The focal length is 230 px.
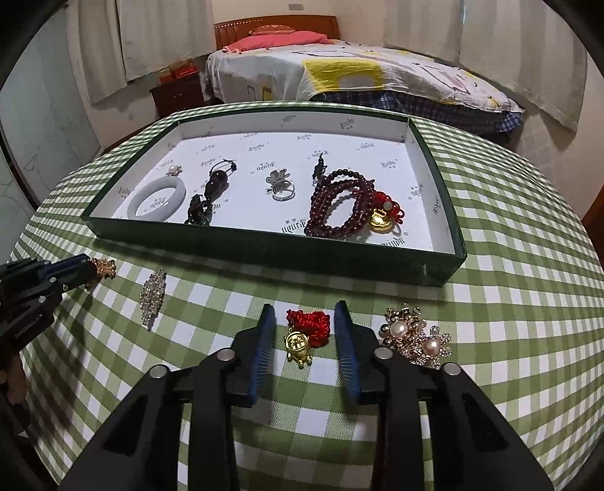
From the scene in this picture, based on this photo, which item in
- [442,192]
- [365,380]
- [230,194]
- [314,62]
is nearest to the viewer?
[365,380]

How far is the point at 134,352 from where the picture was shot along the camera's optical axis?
11.1cm

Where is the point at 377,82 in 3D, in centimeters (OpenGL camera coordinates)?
(18.2, 42.8, -44.7)

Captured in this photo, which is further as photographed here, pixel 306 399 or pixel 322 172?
pixel 322 172

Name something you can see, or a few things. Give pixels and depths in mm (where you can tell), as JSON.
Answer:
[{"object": "dark pendant", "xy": [217, 181], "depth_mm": 190}, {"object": "tray", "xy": [264, 256], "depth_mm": 139}, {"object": "ring", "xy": [281, 190]}, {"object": "dark red bead bracelet", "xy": [340, 207]}, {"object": "rhinestone brooch", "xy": [153, 293], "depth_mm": 131}, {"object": "jade bangle", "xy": [159, 199]}]

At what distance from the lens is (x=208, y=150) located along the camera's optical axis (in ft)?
0.84

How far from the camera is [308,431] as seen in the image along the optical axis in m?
0.09

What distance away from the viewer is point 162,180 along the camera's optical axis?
209 mm

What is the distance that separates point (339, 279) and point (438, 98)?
775 mm

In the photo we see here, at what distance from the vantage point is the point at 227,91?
1.05 m

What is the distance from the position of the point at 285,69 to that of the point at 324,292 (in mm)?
554

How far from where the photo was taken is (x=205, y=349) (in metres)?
0.12

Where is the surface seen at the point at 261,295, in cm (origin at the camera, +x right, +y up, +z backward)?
(-2.6, -2.6, -13.7)

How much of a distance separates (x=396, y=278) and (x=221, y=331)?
0.11 meters

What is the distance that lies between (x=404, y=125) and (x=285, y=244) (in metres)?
0.23

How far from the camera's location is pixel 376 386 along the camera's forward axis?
0.211 ft

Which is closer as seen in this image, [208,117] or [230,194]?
[230,194]

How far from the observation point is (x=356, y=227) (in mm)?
146
